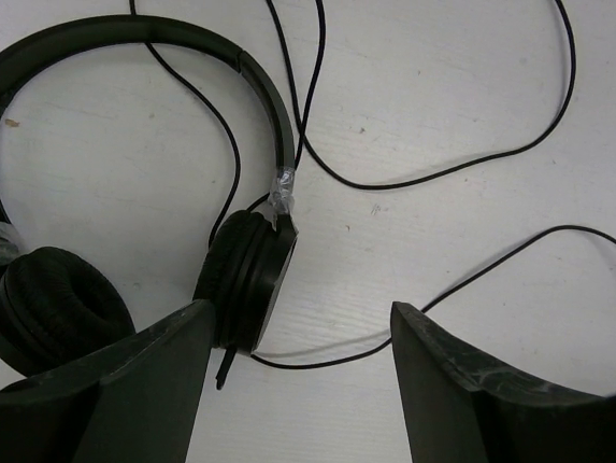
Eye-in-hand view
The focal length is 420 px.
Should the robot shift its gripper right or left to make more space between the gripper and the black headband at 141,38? Right.
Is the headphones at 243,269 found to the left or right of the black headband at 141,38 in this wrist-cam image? Right.
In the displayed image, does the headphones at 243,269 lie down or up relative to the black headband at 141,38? Down.
